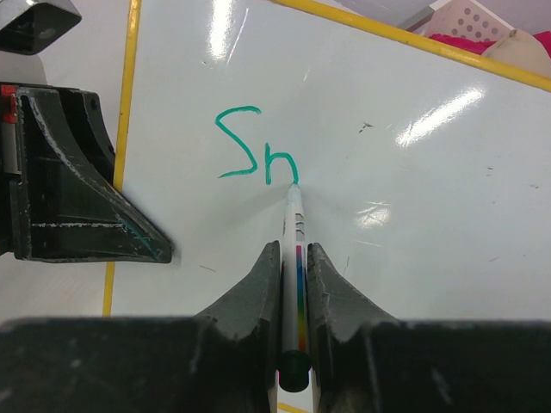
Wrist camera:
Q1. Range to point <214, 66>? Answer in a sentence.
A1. From the viewpoint of this photo, point <214, 66> is 192 millimeters away.

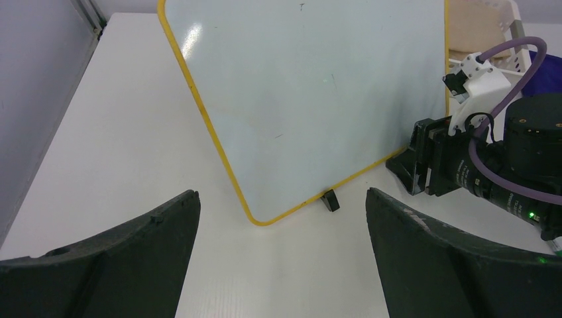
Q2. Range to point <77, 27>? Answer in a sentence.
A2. From the viewpoint of this photo, point <77, 27> is 578 millimeters away.

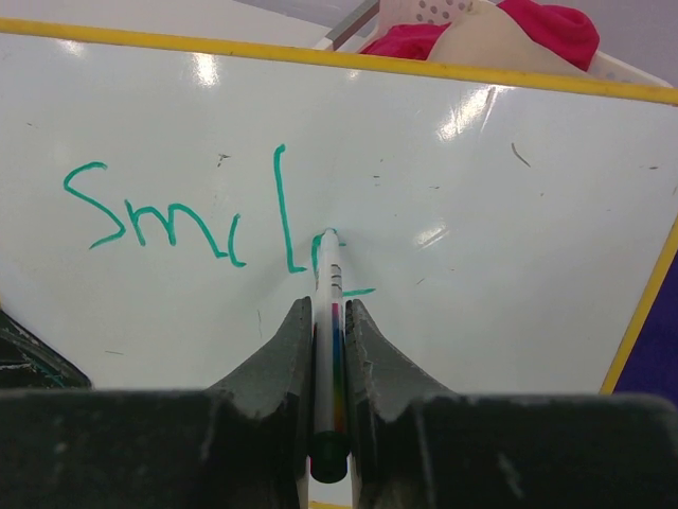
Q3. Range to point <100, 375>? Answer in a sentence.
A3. From the viewpoint of this photo, point <100, 375> is 265 millimeters away.

